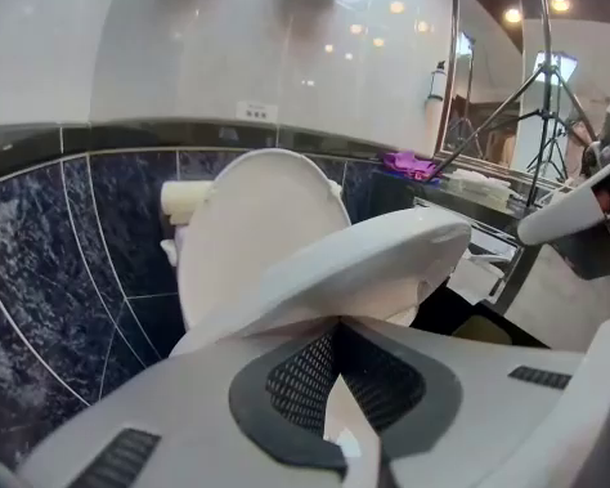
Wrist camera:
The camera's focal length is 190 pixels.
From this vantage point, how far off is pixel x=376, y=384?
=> 0.078 meters.
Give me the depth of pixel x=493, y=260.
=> 0.313 meters.
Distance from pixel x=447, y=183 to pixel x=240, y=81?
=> 0.741 meters.
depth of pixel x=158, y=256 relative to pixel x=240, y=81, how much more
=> 0.129 meters.
